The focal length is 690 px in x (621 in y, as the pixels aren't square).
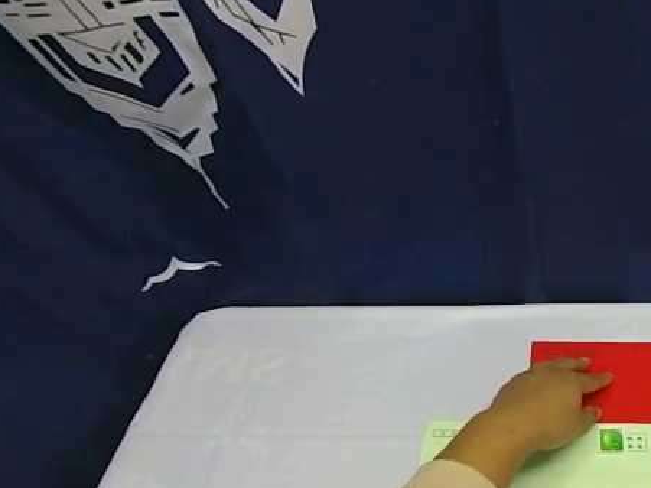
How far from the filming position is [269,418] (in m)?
0.704

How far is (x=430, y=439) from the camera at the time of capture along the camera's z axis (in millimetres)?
639

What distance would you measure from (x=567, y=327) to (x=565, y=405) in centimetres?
17.6

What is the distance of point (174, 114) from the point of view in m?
0.630

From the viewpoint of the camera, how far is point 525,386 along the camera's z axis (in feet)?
1.812

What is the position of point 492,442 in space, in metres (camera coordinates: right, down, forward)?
(0.116, 0.160, 0.480)

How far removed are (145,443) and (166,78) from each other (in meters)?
0.377

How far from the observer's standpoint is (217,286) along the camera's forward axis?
834 millimetres

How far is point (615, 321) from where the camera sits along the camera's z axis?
26.79 inches

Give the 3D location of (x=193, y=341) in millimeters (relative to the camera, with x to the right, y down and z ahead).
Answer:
(-141, 122, 833)

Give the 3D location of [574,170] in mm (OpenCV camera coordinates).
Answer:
(216, -75, 588)

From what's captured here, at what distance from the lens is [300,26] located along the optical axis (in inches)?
20.44

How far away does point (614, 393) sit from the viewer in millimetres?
613

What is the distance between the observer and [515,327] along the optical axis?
709 mm
